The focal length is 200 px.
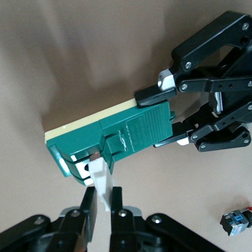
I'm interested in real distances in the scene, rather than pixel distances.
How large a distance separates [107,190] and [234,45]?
0.15 metres

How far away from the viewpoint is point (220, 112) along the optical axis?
212 mm

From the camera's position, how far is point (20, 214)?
0.24 metres

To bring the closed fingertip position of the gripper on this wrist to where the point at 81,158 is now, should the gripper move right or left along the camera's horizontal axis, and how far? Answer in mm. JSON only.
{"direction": "left", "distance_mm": 20}

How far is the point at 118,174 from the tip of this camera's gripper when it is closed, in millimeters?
98

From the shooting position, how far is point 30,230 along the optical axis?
0.10 metres

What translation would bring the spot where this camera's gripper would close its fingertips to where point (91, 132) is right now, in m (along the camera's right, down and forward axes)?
(-0.013, -0.055, 0.017)

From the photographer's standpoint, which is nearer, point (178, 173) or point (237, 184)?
point (178, 173)

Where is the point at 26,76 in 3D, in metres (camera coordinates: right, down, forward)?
(-0.082, -0.041, 0.164)

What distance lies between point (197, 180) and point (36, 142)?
24.9 centimetres

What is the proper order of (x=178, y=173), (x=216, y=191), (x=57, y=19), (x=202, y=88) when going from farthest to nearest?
1. (x=216, y=191)
2. (x=178, y=173)
3. (x=202, y=88)
4. (x=57, y=19)

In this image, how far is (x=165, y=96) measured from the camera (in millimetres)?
190

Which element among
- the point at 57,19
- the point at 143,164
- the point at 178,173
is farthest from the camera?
the point at 178,173

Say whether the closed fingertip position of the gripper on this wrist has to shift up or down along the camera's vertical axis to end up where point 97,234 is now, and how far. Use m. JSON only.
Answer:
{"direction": "down", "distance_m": 0.109}

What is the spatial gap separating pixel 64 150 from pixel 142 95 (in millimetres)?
86

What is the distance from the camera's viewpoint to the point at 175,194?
325mm

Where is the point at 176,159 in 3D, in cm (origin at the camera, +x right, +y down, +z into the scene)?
(6.9, 4.7, 28.2)

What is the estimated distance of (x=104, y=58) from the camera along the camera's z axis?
7.01 inches

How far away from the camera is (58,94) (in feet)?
0.59

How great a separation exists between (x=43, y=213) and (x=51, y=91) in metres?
0.16

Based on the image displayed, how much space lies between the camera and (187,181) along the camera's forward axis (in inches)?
12.48

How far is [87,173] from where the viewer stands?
0.586 ft

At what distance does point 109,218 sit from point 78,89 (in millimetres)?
211

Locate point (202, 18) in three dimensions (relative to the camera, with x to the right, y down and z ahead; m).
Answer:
(0.071, -0.100, 0.190)

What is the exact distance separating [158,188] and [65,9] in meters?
0.25

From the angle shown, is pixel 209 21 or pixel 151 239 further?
pixel 209 21

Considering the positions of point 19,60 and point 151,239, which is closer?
point 151,239
